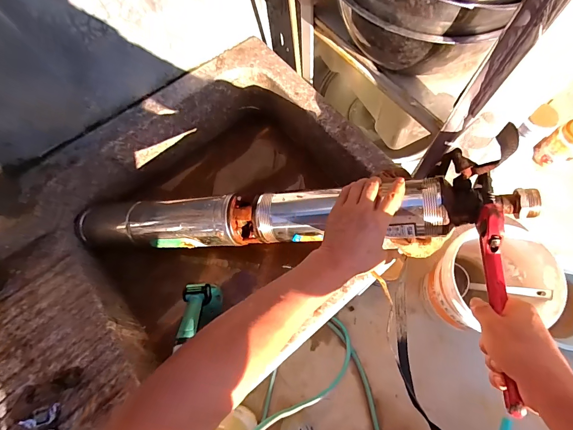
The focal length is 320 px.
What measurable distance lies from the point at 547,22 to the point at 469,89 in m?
0.104

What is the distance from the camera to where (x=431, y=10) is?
0.332 meters

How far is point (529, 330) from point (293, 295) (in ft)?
0.744

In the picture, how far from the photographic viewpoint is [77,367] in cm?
49.3

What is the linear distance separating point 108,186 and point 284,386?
73.5cm

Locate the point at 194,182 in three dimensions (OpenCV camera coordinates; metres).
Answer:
(-0.229, -0.081, 0.842)

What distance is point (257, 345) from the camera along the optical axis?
29.1 cm

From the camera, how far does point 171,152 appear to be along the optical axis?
720 millimetres

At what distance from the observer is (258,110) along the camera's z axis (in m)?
0.749

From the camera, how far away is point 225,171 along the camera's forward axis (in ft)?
3.401

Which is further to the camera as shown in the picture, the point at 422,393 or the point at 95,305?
the point at 422,393

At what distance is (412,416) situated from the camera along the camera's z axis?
0.963 metres

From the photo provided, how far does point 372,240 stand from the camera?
39.8cm

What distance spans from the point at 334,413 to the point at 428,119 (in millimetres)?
877

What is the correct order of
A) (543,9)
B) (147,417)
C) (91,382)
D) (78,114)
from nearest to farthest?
(147,417), (543,9), (91,382), (78,114)

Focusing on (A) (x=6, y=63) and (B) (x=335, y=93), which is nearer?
(A) (x=6, y=63)

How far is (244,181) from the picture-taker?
1096 mm

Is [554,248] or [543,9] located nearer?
[543,9]

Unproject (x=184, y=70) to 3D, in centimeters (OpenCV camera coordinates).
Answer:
(-19.4, -28.0, 64.7)

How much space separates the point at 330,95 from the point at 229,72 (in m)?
0.239

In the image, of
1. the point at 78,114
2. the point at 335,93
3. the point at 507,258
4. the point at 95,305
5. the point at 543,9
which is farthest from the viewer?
the point at 507,258

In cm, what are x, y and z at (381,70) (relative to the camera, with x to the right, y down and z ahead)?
(14.8, -22.4, 48.7)

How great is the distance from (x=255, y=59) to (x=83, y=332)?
56.3 cm
